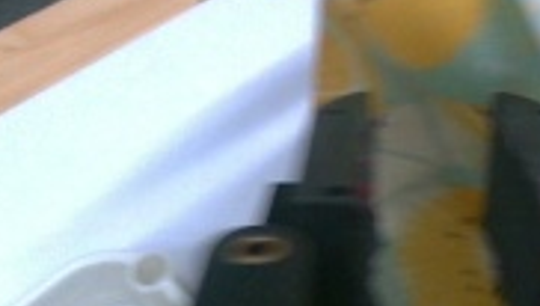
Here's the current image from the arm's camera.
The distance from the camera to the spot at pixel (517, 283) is 3.2 inches.
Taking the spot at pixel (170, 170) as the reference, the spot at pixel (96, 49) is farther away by 3.3 inches.
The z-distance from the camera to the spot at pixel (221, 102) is 13.1 inches.
